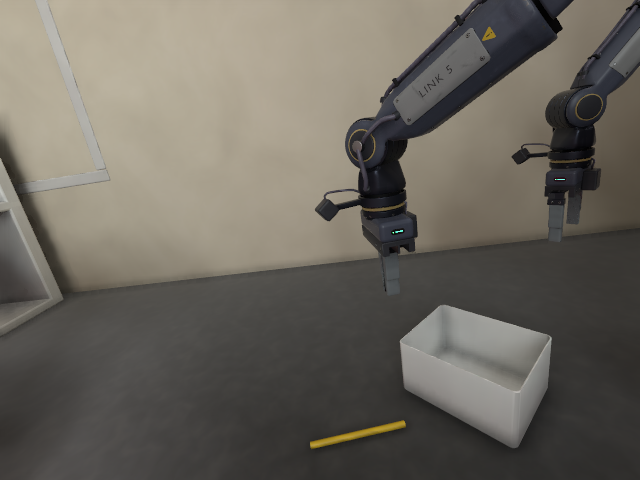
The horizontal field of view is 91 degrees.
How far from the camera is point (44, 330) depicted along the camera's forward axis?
121.9cm

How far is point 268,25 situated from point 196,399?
1225 mm

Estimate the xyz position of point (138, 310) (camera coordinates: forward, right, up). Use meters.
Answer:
(1.260, -0.723, -0.281)

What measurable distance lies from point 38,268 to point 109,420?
1.045 m

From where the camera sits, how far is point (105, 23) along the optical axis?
118.4cm

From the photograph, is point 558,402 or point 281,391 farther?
point 281,391

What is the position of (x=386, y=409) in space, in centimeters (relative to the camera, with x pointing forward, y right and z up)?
(63.8, 13.4, -34.2)

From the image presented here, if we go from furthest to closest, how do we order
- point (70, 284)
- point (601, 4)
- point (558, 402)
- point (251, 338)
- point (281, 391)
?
1. point (70, 284)
2. point (601, 4)
3. point (251, 338)
4. point (281, 391)
5. point (558, 402)

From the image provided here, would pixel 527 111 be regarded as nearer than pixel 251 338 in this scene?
No

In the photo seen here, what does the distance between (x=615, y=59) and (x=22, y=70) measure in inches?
73.37

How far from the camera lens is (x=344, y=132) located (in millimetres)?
1242

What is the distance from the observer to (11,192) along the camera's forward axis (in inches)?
51.83

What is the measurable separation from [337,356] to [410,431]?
26.6cm

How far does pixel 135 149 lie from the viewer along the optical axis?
132.5 centimetres

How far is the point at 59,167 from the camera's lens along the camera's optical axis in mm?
1375

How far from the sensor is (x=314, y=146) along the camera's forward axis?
1.267 meters

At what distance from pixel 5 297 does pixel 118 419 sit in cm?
122.0

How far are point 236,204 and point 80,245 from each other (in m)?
0.795

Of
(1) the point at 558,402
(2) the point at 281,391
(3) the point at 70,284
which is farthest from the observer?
(3) the point at 70,284

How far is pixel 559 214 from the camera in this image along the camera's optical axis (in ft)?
1.907

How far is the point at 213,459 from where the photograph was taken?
592 millimetres

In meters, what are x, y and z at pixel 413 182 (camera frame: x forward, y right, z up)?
(1.283, 0.379, 0.233)

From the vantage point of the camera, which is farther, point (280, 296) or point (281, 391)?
point (280, 296)
